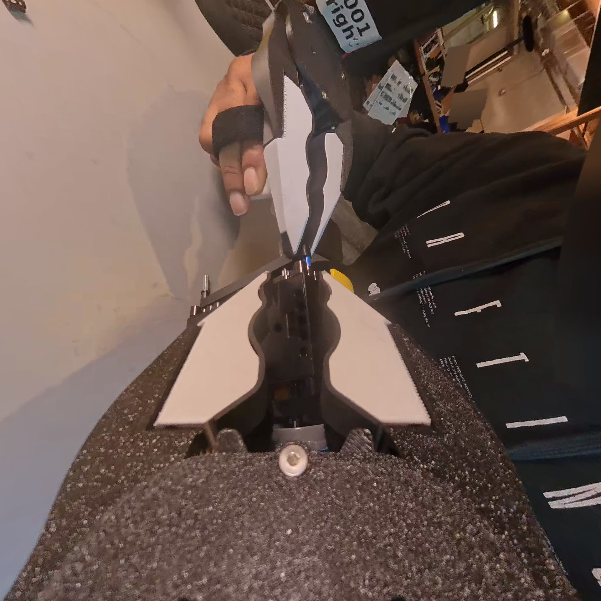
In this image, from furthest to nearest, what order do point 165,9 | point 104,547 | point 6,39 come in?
point 165,9 > point 6,39 > point 104,547

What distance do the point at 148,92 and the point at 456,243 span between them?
31.4 cm

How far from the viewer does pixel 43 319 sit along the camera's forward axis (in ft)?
0.438

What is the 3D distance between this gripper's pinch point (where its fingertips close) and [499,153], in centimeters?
30.8

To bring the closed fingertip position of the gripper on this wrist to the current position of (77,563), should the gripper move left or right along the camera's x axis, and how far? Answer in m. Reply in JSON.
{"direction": "left", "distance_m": 0.035}

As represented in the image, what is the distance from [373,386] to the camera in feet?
0.237

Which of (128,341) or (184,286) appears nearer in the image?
(128,341)

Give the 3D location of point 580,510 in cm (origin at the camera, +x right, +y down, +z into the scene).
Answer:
(18.9, 14.2, 17.0)

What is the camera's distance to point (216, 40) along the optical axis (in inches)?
11.08

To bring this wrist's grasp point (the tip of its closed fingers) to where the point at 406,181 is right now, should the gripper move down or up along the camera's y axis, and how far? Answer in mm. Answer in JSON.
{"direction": "up", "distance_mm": 146}

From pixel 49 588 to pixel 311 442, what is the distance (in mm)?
87

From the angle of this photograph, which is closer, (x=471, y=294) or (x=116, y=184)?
(x=116, y=184)

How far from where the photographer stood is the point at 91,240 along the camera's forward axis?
0.515 feet

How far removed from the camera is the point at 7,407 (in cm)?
11.9

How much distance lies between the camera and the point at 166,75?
0.728ft

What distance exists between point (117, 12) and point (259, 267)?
8.91 inches

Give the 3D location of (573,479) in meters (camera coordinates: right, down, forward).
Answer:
(0.191, 0.125, 0.176)

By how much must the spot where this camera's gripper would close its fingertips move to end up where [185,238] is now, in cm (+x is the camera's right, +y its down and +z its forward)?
(-9.5, -3.7, 5.5)

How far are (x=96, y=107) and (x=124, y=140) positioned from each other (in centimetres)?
2.2

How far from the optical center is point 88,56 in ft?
0.576

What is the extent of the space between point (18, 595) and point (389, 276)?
299 mm

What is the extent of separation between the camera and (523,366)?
7.94 inches

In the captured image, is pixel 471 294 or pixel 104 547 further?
pixel 471 294

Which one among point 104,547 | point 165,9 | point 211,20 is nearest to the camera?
point 104,547

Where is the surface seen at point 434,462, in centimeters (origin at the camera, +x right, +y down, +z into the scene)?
(3.0, 3.6, 5.6)

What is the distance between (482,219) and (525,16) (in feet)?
22.062

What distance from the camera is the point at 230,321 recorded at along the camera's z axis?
9.7 cm
